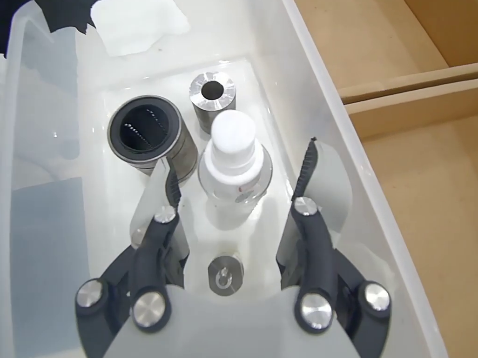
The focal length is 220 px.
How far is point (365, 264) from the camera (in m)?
0.12
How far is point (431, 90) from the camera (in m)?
0.16
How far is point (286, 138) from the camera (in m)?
0.21
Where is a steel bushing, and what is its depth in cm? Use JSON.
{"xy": [212, 101], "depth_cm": 17.6}
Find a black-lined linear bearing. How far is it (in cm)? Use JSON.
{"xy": [150, 137], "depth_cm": 19.1}
